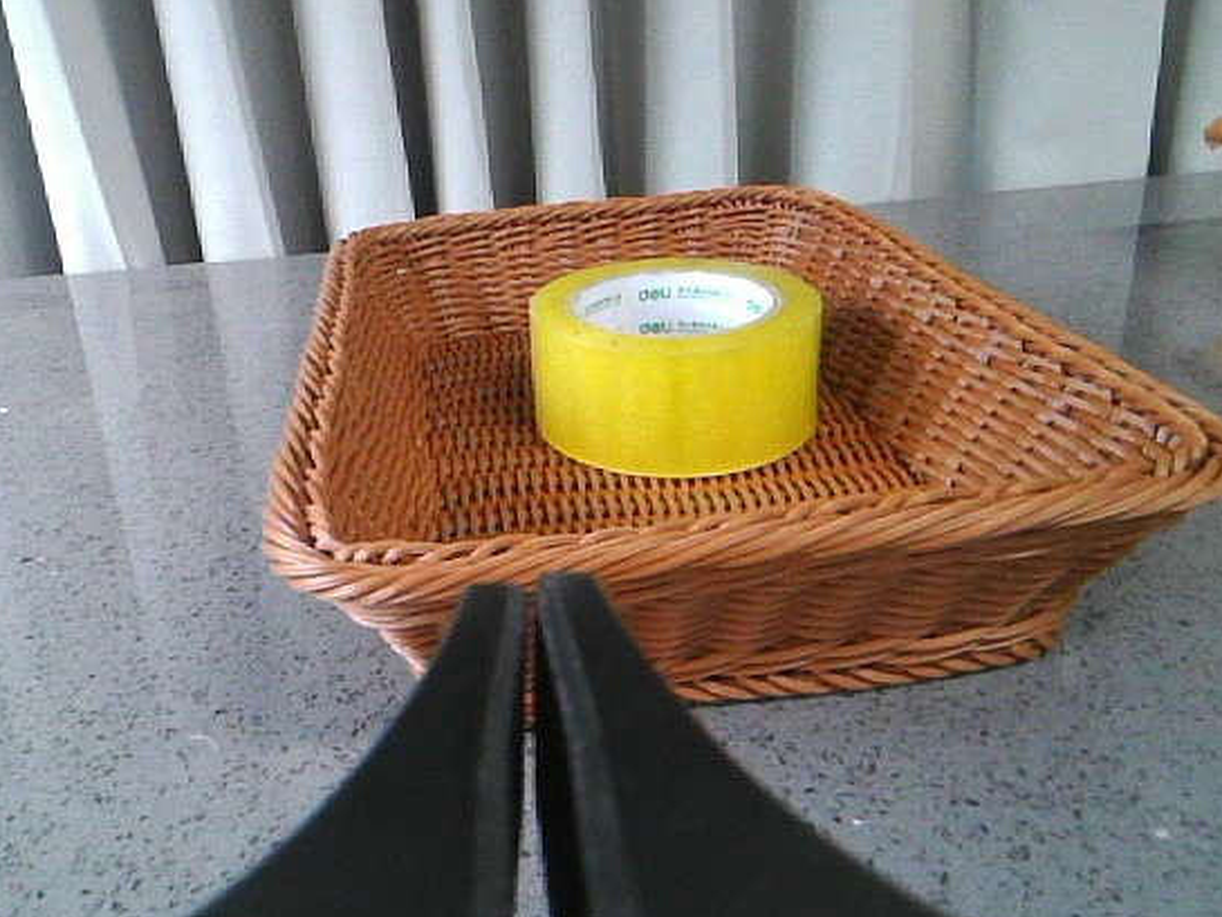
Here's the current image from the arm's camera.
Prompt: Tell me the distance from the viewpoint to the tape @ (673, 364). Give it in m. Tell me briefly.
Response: Relative to the camera, the tape @ (673, 364) sits at a depth of 0.370 m.

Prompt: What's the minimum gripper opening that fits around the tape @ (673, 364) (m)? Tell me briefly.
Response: Edge to edge, the tape @ (673, 364) spans 0.105 m.

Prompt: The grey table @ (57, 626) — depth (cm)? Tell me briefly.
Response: In camera coordinates, the grey table @ (57, 626) has a depth of 34.7 cm.

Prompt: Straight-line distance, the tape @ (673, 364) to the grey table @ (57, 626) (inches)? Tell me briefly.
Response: The vector from the tape @ (673, 364) to the grey table @ (57, 626) has a length of 8.4 in.

